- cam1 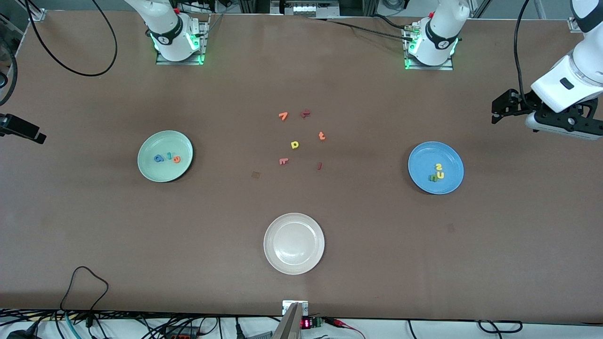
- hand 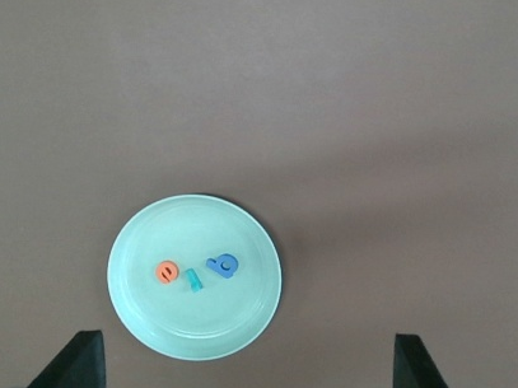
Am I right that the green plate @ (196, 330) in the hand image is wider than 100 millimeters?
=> Yes
